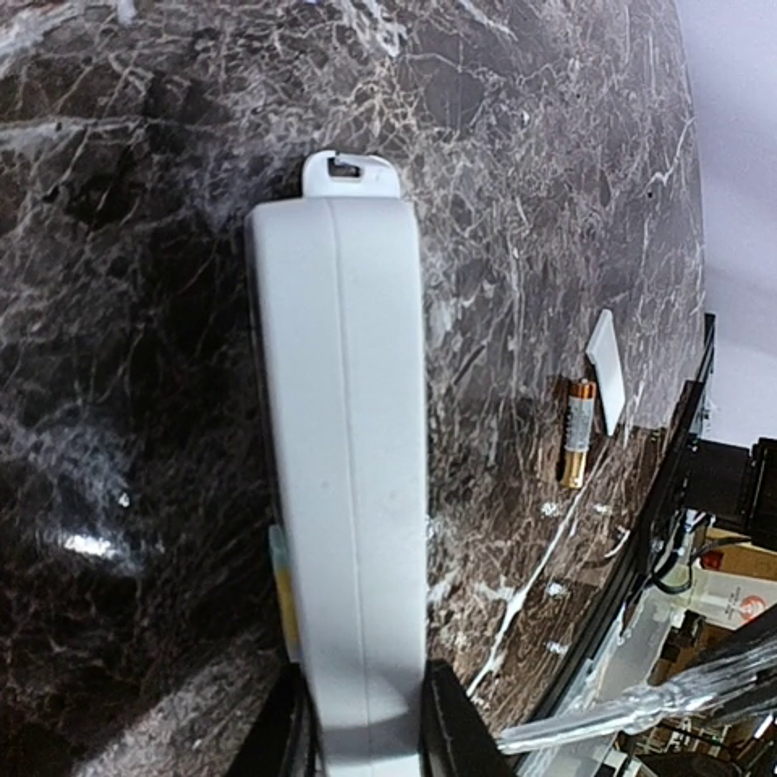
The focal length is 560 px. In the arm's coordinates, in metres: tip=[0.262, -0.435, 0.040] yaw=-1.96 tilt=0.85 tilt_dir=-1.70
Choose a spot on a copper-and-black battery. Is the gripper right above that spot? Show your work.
Copper-and-black battery: at (583, 389)
Where the gripper would land: (276, 628)
Offset right in the picture ≈ 0.146 m
Offset up in the picture ≈ 0.027 m
Picture right, in the arm's axes = (cos(yaw), sin(yaw)) = (cos(-1.96), sin(-1.96)) = (-0.379, -0.925)
Picture up, in the arm's axes = (-sin(yaw), cos(yaw)) = (0.925, -0.379)
Move = offset right · picture right + offset up · picture up = 0.146 · (-0.379, -0.925) + 0.027 · (0.925, -0.379) = (-0.030, -0.145) m
Target = tip + move = (0.262, -0.435) + (-0.030, -0.145) = (0.232, -0.580) m
Distance to move = √((-0.030)² + (-0.145)²) = 0.148 m
Lined up (within 0.02 m)? 0.148 ≥ 0.02, so no
